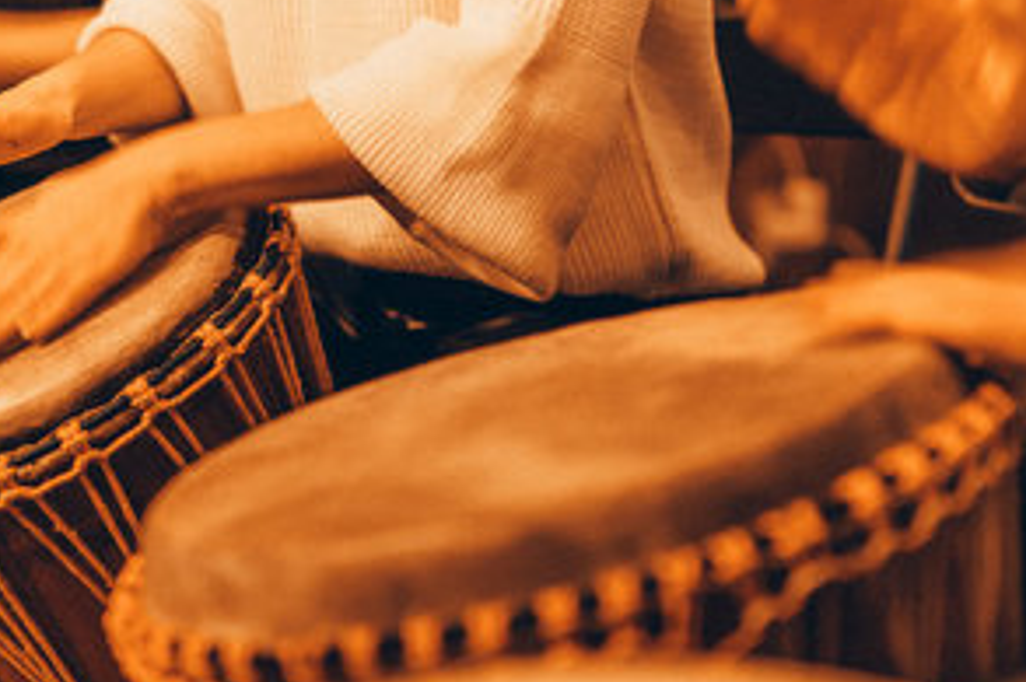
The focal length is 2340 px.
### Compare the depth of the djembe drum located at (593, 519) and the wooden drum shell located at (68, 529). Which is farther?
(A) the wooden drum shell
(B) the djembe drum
(A)

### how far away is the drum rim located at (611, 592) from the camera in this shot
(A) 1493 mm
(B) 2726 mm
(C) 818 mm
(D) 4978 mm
(C)

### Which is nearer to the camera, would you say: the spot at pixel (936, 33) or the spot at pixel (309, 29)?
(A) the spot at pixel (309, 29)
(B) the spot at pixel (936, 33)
(B)

